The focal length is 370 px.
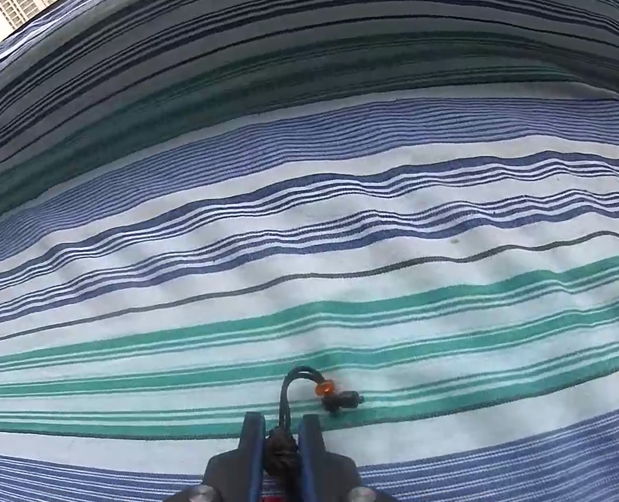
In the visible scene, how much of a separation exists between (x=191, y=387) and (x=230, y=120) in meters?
0.174

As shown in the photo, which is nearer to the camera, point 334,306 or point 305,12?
point 334,306

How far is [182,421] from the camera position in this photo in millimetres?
124

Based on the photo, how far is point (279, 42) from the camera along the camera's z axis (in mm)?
203

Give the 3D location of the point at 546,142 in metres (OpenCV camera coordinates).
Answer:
(0.139, -0.071, 0.180)

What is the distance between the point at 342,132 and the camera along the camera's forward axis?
20.4cm

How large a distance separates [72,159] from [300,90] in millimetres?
172

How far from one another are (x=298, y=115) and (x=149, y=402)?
0.599 feet

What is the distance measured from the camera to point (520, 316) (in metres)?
0.126

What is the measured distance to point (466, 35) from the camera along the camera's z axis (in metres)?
0.196

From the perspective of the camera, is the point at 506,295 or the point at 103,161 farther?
the point at 103,161

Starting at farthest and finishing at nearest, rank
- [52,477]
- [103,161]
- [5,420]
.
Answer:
[103,161]
[5,420]
[52,477]

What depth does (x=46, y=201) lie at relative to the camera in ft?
0.785

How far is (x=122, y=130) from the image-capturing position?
0.227 metres

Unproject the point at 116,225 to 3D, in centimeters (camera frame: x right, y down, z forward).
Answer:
(-11.3, -1.9, 19.7)

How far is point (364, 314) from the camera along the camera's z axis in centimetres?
13.8

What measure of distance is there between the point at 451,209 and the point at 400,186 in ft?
0.088

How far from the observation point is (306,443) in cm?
9.6

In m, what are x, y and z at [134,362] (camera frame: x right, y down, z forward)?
(-0.076, 0.046, 0.143)

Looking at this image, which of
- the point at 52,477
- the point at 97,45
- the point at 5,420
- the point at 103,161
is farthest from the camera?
the point at 103,161

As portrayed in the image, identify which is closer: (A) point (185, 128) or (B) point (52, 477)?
(B) point (52, 477)

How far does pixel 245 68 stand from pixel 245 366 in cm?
18.0

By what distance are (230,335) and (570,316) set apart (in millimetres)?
141
